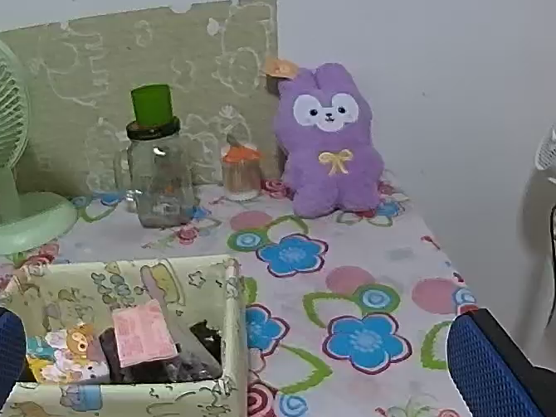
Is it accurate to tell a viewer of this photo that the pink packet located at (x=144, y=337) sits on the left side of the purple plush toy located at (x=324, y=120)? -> yes
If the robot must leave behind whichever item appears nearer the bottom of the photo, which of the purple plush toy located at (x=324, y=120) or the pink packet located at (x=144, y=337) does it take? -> the purple plush toy
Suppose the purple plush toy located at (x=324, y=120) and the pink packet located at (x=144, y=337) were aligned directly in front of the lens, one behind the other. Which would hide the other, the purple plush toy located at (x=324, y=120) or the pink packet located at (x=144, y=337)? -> the pink packet
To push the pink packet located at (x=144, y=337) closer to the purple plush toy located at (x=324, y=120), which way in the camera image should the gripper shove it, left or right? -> right
